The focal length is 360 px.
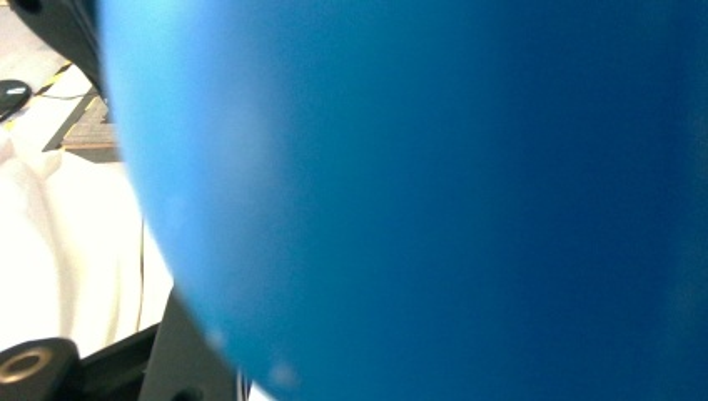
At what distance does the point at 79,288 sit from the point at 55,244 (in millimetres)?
39

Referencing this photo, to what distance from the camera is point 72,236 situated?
300mm

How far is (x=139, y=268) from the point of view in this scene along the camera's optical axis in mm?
327

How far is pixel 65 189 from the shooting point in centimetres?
32.1

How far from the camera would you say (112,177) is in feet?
1.204

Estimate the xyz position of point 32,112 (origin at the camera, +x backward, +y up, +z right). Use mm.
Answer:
(-1361, 330, -1212)

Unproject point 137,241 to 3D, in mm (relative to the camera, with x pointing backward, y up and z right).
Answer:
(-340, -39, -203)

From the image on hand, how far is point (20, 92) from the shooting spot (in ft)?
4.584

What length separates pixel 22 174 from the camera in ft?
0.955

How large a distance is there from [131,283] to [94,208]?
0.261 ft

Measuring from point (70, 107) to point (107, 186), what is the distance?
4.479ft

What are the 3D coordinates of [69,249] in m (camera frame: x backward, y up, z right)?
(-0.290, -0.040, -0.229)

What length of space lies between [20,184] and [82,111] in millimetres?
1357

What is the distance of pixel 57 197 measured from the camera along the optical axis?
31.2 cm

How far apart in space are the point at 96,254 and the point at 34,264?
4.4cm

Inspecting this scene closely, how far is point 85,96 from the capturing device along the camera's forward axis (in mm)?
1417

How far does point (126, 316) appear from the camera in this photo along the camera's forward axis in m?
0.296
